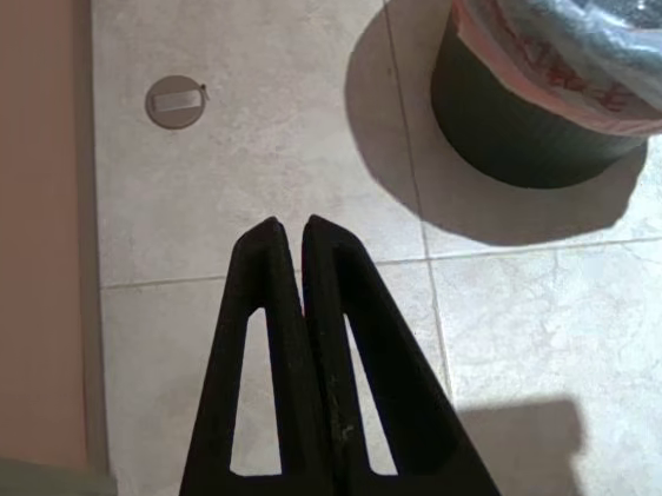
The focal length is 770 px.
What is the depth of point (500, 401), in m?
0.664
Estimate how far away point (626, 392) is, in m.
0.663
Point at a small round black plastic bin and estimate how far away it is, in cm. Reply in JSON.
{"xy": [511, 137], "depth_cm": 66.4}
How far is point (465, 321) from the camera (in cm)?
68.7
